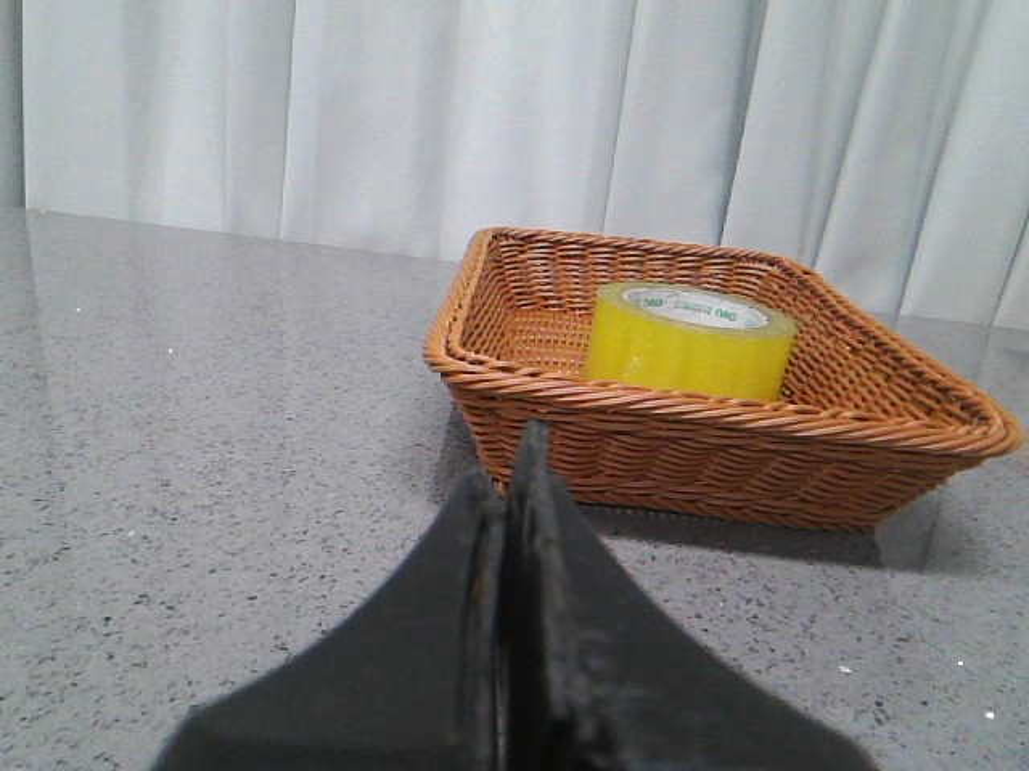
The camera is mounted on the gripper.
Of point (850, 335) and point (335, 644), point (850, 335) is lower.
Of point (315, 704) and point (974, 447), point (315, 704) is higher.
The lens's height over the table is 17.0 centimetres.
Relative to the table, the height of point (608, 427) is 5.2 centimetres.
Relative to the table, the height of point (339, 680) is 12.3 centimetres.
